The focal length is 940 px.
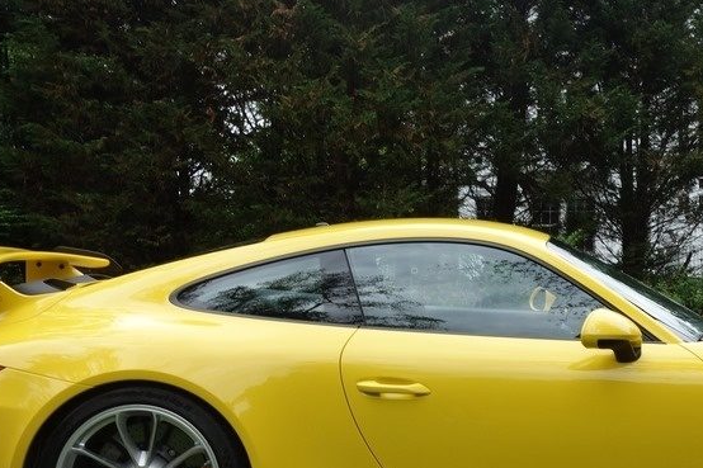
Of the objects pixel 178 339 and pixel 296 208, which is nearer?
pixel 178 339

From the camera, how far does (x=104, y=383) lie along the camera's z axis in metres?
3.42

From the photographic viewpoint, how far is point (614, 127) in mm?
12792

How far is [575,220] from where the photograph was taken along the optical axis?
43.1ft

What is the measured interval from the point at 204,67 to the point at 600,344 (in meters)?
10.2

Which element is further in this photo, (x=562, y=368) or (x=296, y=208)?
(x=296, y=208)

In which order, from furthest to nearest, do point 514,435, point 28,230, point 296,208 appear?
1. point 28,230
2. point 296,208
3. point 514,435

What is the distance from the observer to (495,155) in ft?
41.6

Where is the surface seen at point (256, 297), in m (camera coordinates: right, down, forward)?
(-0.35, 0.24, 3.59)

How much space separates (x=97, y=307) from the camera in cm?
366

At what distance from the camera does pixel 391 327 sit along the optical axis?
11.2 feet

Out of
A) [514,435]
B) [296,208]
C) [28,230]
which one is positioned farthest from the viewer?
[28,230]

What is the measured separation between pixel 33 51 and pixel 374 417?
11.2 metres

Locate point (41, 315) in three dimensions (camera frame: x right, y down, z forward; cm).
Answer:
(-116, 31, 371)

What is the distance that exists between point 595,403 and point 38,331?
6.66 feet

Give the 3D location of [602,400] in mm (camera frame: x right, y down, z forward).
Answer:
(857, 568, 3136)

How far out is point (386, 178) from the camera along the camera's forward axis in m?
11.2

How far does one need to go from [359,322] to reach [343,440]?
44 centimetres

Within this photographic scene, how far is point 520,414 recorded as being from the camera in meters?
3.17

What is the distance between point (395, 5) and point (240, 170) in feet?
10.6

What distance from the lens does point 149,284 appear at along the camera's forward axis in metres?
3.70

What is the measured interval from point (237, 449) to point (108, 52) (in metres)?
11.0

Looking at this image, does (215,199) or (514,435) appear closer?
(514,435)
